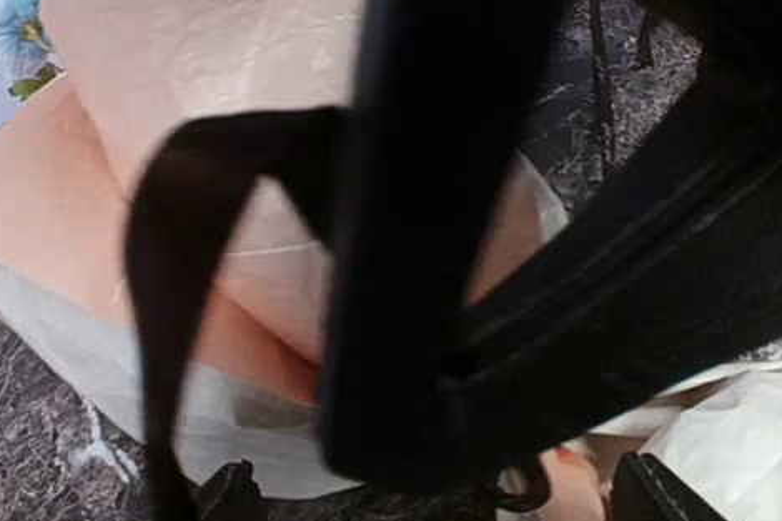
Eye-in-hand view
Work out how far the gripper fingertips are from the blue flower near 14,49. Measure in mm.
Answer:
Estimated at 287 millimeters.
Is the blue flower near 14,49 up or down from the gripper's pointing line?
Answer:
It's up in the gripper's frame.
